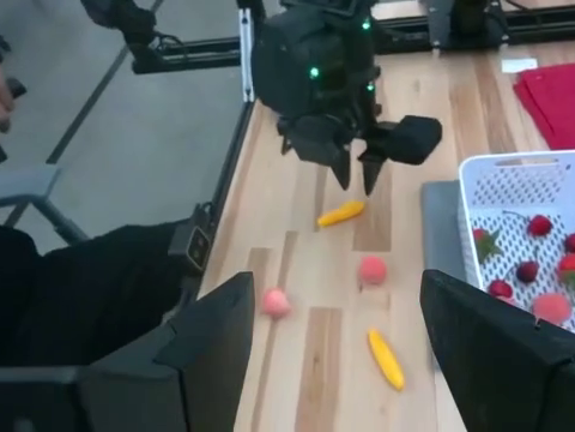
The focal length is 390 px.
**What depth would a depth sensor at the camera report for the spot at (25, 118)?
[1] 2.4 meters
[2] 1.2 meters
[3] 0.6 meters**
1

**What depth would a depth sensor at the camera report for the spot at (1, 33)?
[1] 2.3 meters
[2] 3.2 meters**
2

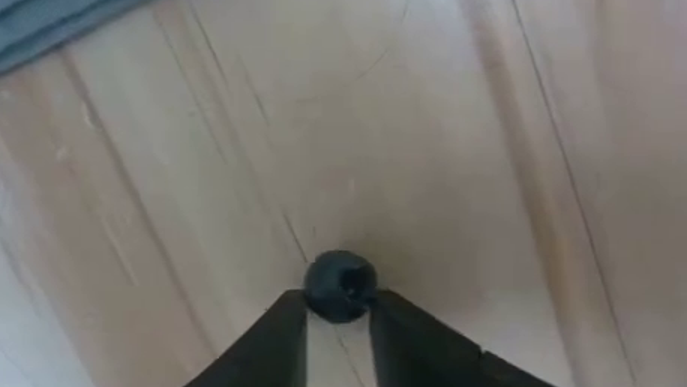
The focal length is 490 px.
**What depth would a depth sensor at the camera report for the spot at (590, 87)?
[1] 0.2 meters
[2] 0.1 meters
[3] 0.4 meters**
2

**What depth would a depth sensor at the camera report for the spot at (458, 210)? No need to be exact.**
0.1 meters

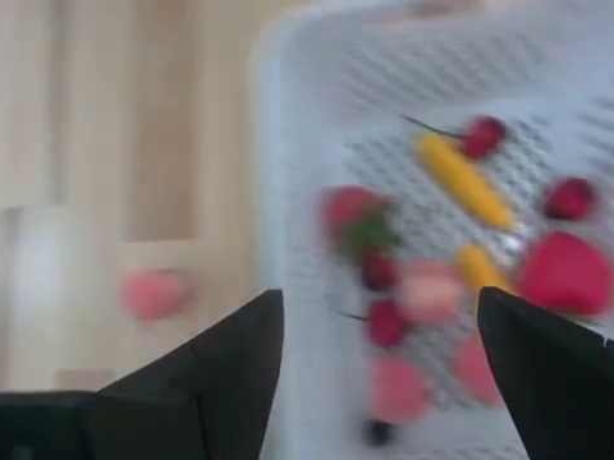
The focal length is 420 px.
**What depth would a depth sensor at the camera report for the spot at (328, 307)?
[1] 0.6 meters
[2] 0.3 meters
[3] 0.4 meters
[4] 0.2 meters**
4

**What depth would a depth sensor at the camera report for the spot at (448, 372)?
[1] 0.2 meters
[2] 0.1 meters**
1

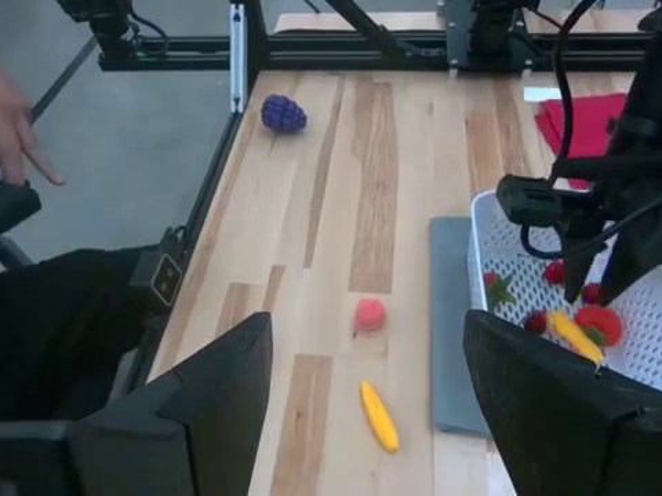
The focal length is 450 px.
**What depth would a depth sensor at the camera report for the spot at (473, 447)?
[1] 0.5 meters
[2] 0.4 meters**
2

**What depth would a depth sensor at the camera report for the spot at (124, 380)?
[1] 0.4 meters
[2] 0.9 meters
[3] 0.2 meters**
1

